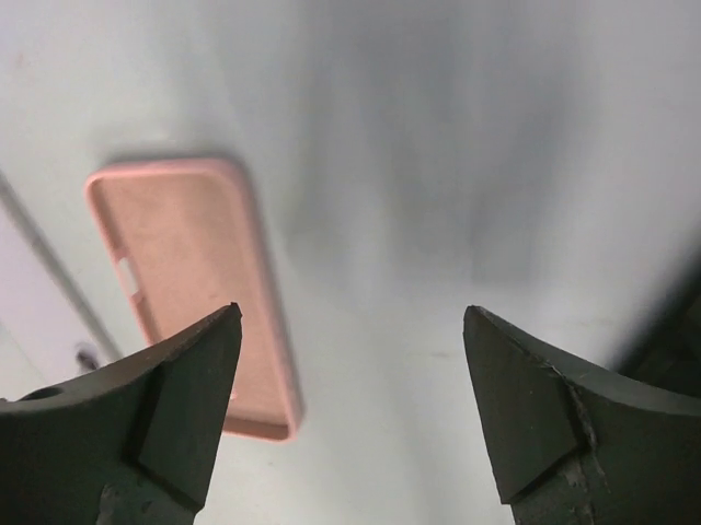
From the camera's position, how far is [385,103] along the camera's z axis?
143mm

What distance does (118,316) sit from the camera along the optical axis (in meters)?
0.236

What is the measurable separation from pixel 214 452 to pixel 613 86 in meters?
0.156

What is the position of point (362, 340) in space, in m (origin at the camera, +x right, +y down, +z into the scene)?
(0.003, 0.034, 0.194)

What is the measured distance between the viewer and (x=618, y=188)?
0.441ft

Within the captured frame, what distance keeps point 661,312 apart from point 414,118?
109 mm

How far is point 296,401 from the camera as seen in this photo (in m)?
0.222

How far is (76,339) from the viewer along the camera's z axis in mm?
254

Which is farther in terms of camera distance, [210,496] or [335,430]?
[210,496]

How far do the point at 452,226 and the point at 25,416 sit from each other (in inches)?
5.19

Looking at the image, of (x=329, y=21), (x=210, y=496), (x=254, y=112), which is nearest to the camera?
(x=329, y=21)

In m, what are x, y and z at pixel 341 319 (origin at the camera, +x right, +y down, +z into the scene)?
(-0.006, 0.024, 0.192)

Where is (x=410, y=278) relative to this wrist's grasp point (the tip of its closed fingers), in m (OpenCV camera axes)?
(0.023, -0.012, 0.022)

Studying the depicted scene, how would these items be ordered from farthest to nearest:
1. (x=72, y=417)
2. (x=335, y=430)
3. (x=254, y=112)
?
(x=335, y=430)
(x=254, y=112)
(x=72, y=417)

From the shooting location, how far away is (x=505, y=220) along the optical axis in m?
0.149

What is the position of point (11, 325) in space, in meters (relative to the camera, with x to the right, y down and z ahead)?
(-0.221, 0.038, 0.272)

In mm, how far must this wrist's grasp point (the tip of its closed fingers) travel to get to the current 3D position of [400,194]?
47

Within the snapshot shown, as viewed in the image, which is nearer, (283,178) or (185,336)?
(185,336)

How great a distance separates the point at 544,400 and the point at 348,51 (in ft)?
0.385

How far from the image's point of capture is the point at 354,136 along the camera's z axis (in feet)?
0.494

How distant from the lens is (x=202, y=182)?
17.1cm

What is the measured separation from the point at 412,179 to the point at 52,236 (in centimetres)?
19.2

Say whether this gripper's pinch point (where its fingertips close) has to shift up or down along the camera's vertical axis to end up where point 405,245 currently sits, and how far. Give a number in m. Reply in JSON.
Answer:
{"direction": "up", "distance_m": 0.025}

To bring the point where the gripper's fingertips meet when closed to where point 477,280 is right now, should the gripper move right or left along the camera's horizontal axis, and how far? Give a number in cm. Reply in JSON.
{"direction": "right", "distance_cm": 4.8}

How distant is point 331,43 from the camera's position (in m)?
0.138

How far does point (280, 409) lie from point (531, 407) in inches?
6.45

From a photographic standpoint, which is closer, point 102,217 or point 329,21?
point 329,21
